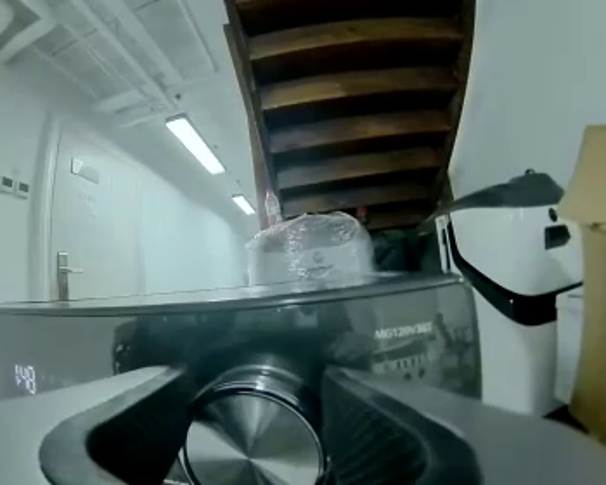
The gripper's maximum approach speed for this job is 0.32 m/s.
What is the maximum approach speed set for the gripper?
The maximum approach speed is 0.32 m/s.
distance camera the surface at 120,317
Approximately 11.3cm
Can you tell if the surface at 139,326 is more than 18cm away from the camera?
No
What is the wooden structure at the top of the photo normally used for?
Walking between floors
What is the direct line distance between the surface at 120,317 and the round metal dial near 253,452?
Approximately 9.4cm
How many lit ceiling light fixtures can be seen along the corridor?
Two
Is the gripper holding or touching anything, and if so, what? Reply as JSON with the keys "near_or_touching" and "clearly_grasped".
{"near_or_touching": "round silver knob", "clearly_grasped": null}
